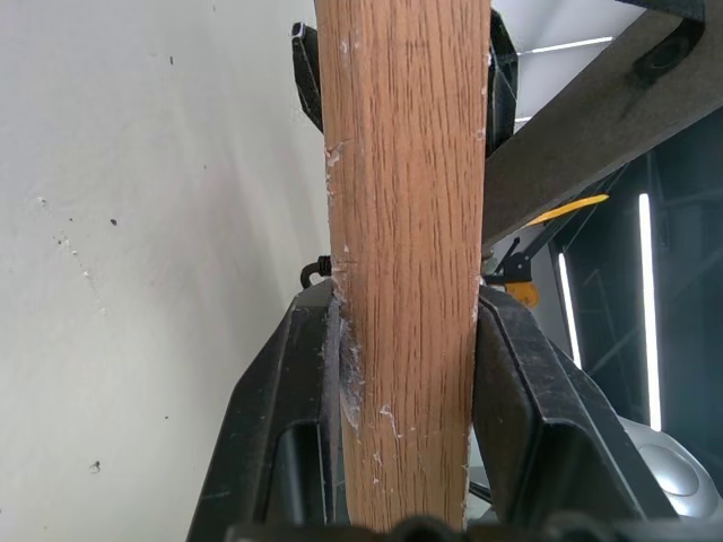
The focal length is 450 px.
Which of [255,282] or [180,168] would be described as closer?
[180,168]

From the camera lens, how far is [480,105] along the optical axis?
76mm

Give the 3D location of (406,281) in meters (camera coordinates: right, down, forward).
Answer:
(0.008, 0.002, 0.080)

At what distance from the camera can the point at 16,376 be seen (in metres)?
0.124

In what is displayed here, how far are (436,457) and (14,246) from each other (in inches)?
5.13

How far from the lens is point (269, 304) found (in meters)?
0.282

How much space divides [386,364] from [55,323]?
0.115 m

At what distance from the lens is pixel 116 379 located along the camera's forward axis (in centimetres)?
15.9

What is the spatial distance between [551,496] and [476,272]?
37mm

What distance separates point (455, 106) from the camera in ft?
0.249

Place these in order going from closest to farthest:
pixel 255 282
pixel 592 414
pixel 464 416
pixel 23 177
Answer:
pixel 592 414, pixel 464 416, pixel 23 177, pixel 255 282

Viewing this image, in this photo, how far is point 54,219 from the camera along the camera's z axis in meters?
0.142

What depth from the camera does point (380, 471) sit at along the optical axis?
0.298 feet

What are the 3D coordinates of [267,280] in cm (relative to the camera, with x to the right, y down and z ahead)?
(-6.0, 0.5, 28.5)

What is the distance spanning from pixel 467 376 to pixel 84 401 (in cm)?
12.9

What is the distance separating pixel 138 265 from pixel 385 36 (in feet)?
0.475

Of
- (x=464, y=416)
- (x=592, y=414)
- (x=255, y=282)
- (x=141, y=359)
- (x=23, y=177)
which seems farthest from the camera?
(x=255, y=282)

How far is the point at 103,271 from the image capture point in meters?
0.159

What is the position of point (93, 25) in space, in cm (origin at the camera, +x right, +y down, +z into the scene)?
(-10.0, -9.2, 16.3)

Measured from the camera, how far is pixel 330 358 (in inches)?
2.96

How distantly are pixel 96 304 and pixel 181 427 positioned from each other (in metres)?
0.066

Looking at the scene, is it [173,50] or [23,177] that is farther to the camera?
[173,50]

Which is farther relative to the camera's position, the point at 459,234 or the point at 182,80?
the point at 182,80
